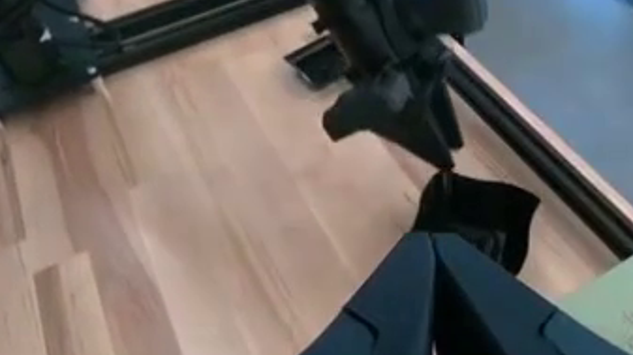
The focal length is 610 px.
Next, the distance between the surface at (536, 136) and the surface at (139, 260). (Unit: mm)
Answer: About 353 millimeters.
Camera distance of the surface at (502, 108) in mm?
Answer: About 557 millimeters.
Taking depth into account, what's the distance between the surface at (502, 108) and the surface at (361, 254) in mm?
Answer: About 200 millimeters.
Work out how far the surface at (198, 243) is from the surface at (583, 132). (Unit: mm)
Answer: About 1458 millimeters.
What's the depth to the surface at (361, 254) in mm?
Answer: About 487 millimeters.
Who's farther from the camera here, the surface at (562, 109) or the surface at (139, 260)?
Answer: The surface at (562, 109).
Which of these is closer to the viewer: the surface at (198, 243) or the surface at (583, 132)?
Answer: The surface at (198, 243).
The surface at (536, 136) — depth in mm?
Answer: About 526 millimeters.
